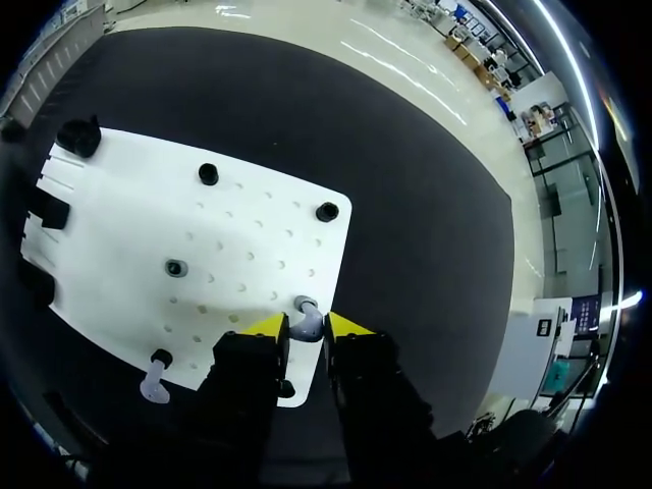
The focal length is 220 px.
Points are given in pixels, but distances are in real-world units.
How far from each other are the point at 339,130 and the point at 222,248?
135mm

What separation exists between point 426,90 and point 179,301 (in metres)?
0.380

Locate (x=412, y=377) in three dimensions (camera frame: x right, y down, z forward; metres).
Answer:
(0.094, 0.134, 0.160)

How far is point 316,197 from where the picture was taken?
0.148m

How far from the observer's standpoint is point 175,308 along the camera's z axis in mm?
106

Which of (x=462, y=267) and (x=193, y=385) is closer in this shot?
(x=193, y=385)

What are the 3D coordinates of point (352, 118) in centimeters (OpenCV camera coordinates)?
(3.7, -11.3, 17.9)

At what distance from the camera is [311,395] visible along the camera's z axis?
0.128 meters

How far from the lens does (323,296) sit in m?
0.139

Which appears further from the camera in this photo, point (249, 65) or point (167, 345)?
point (249, 65)

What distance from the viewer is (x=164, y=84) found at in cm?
12.2

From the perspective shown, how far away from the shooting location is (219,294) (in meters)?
0.117

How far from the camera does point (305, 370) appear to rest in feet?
0.415

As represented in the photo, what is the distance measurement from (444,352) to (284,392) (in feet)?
0.583

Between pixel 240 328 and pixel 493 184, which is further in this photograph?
pixel 493 184

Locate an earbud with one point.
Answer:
[304, 315]

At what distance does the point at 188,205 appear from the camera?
11.8cm

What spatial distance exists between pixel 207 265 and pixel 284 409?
11.6 cm
